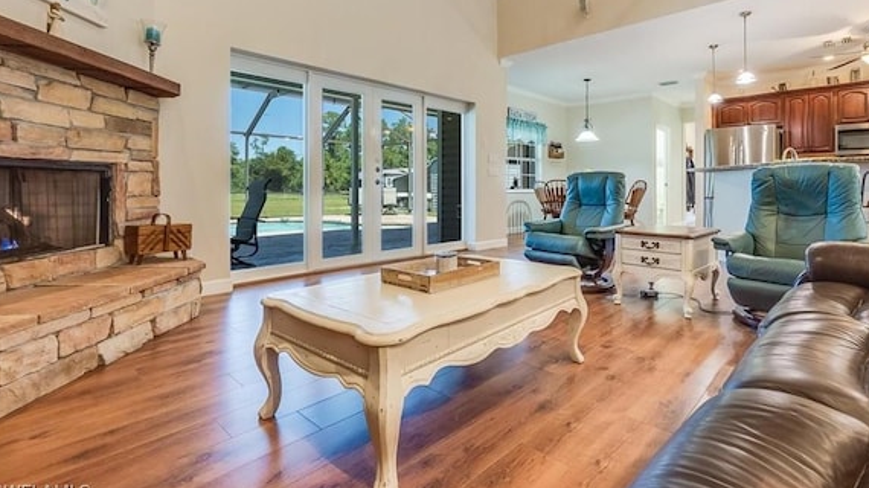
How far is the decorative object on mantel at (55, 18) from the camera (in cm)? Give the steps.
Endpoints: (55, 2), (51, 33)
Actual size ~ 17.5 cm
Apparent size = sqrt((55 - 51)**2 + (33 - 2)**2) = 31 px
Focal length ~ 440 px
Depth = focal length * actual size / apparent size = 440 * 17.5 / 31 = 248.4 cm
